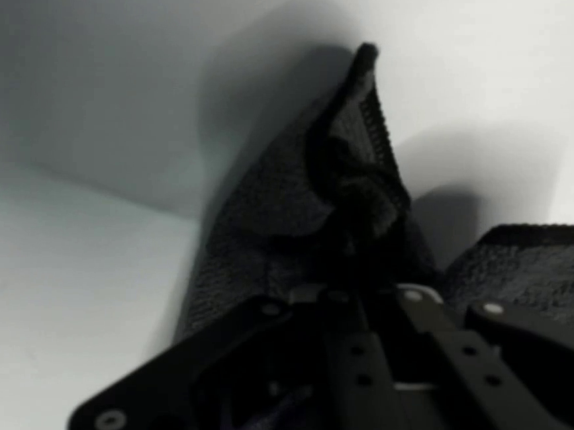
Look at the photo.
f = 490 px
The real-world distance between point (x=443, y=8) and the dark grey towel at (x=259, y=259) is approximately 97 mm.
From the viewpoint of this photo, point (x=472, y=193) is 189 mm away.
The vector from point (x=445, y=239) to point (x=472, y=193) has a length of 21 mm.
